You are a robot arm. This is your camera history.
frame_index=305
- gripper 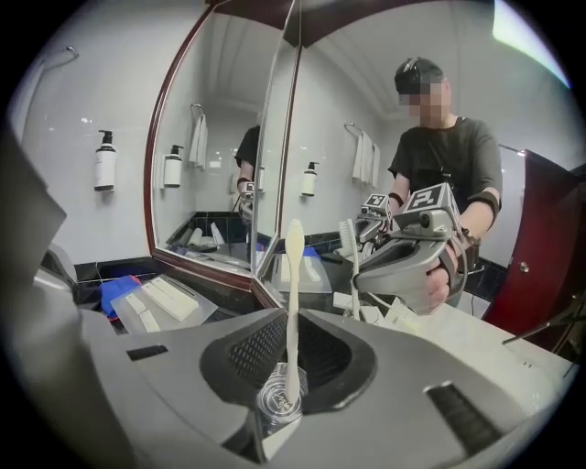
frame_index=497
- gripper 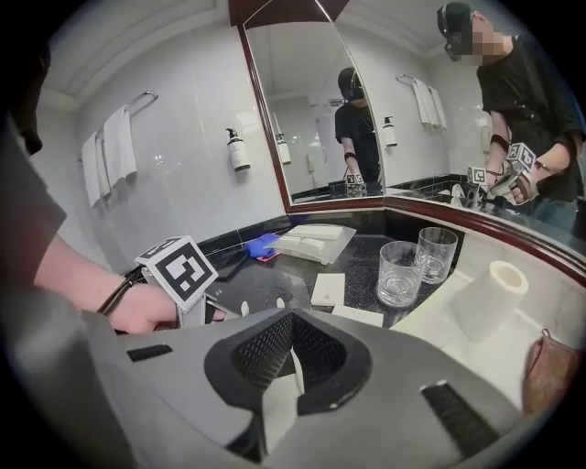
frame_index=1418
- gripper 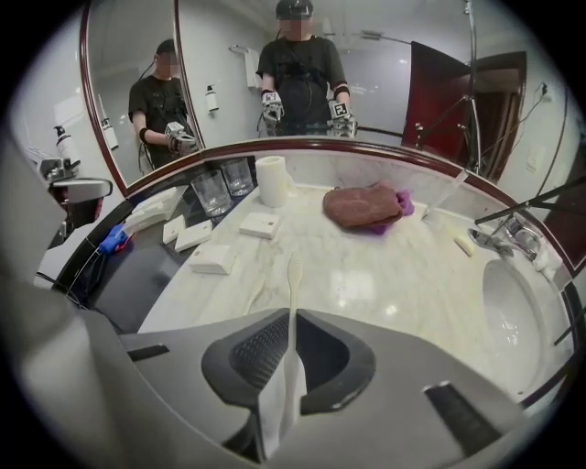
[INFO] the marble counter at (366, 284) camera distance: 177 millimetres
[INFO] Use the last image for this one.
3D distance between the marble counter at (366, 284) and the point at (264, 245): 176 millimetres
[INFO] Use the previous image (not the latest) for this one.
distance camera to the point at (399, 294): 187 millimetres
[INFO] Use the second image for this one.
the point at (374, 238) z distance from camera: 416 millimetres
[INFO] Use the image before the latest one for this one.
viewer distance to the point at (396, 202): 320 millimetres
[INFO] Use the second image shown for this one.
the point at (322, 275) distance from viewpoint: 313 millimetres
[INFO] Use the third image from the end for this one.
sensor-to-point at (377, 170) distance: 1019 millimetres
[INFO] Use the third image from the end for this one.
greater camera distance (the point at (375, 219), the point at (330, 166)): the point at (330, 166)
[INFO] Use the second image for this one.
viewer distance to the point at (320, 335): 74 millimetres
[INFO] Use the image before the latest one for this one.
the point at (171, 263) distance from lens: 119 millimetres
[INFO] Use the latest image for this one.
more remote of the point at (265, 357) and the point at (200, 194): the point at (200, 194)
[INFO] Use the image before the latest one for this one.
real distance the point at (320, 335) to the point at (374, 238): 427 millimetres
